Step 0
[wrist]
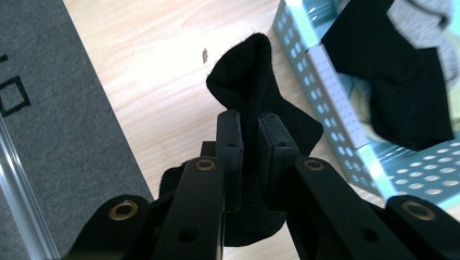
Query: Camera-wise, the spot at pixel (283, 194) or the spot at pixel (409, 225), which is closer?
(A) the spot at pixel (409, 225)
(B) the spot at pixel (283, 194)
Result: A
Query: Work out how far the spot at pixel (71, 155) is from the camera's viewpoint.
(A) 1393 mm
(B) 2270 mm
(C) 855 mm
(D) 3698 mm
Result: C
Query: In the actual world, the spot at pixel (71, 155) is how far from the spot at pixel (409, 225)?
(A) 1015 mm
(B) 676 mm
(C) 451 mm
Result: A
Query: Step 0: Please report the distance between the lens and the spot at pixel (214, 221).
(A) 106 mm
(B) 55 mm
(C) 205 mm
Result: B
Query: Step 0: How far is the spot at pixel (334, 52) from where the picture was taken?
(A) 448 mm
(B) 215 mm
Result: B
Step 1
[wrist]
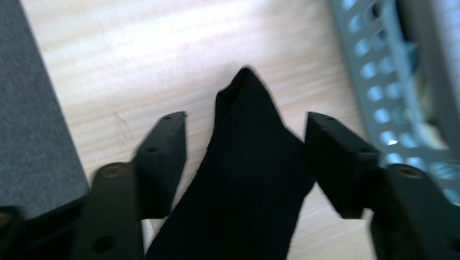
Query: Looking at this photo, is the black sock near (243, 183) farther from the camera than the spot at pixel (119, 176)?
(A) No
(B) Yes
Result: B
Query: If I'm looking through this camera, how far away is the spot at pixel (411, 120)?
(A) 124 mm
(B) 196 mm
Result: A
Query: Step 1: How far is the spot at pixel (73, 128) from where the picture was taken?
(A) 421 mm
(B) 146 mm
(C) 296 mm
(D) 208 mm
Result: B
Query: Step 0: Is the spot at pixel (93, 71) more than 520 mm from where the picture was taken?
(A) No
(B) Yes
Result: B
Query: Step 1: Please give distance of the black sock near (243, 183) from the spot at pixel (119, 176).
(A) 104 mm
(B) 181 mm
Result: A
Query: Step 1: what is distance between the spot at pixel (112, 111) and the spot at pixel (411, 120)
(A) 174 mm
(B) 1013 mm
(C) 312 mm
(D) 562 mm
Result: A
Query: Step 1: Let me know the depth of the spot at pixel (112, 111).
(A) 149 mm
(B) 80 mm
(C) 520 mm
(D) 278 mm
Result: A
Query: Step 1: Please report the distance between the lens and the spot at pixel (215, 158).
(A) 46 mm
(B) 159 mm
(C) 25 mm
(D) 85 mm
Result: B
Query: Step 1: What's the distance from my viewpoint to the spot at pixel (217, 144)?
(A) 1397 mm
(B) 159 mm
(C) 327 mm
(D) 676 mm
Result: B
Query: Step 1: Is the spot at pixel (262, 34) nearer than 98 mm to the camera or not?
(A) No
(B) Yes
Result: A
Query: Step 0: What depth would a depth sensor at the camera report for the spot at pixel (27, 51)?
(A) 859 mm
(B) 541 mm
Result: A
